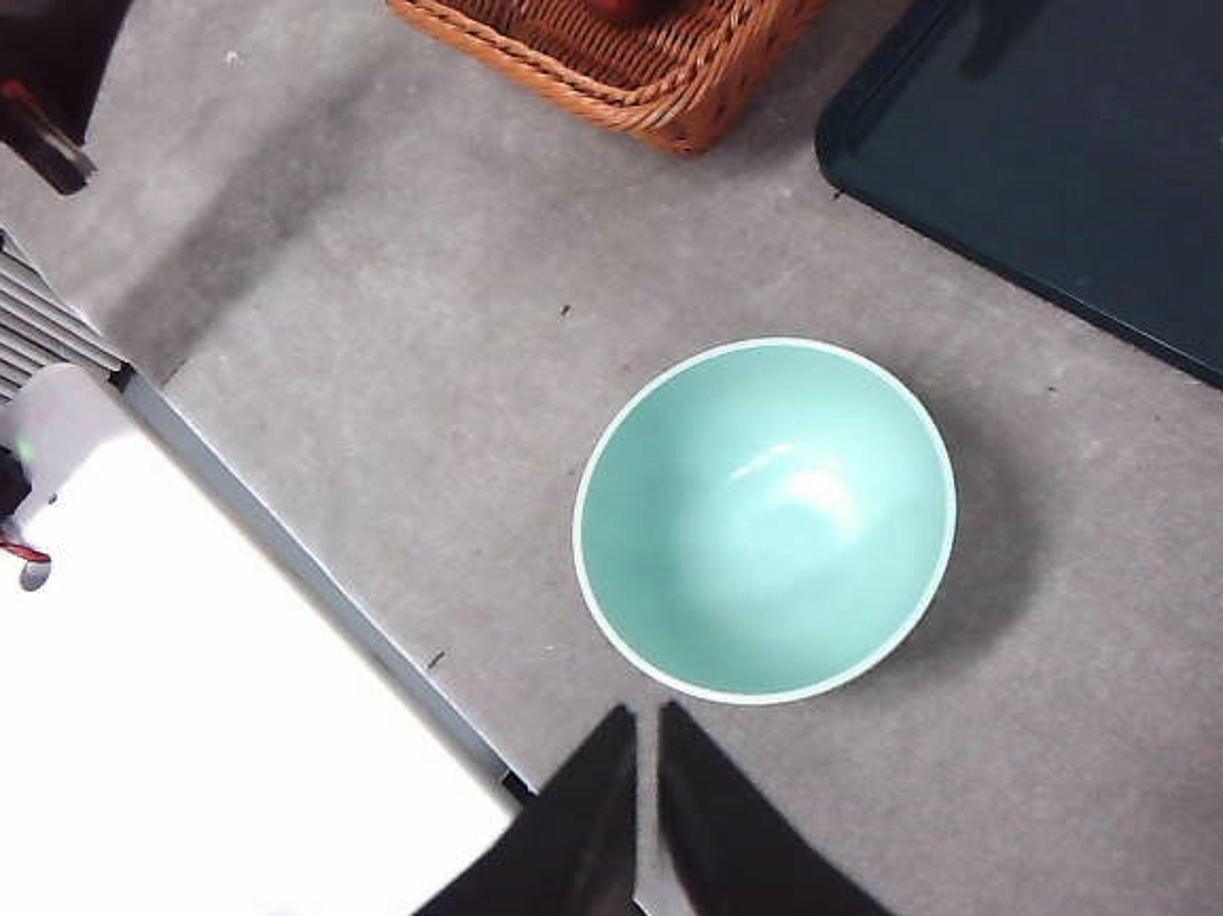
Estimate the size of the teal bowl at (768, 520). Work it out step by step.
Physical size: about 12.7 cm
Edges: (575, 521), (954, 521)
Size in pixels = 954 - 575 = 379 px
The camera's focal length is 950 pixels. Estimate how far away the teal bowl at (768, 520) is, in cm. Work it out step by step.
Distance from the camera = focal length * physical size / size in pixels = 950 * 12.7 / 379 = 31.8 cm
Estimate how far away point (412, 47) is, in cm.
50.3
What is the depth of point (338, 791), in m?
0.37
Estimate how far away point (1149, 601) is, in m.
0.30
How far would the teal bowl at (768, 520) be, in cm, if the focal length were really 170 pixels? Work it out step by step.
Distance from the camera = focal length * physical size / size in pixels = 170 * 12.7 / 379 = 5.7 cm
